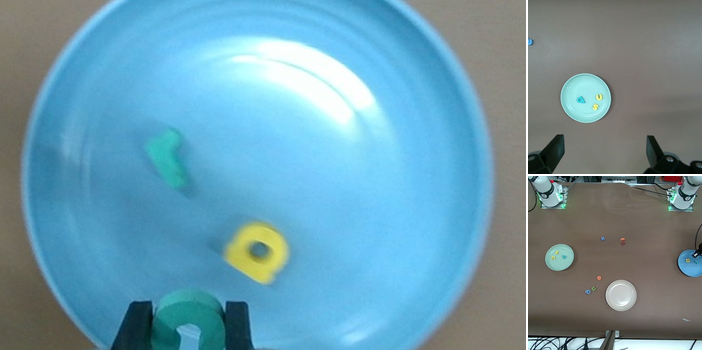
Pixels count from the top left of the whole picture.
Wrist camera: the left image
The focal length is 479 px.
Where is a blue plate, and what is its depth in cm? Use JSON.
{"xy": [338, 156], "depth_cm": 21.8}
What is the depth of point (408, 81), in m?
0.207
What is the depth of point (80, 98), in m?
0.208
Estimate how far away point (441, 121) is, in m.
0.206
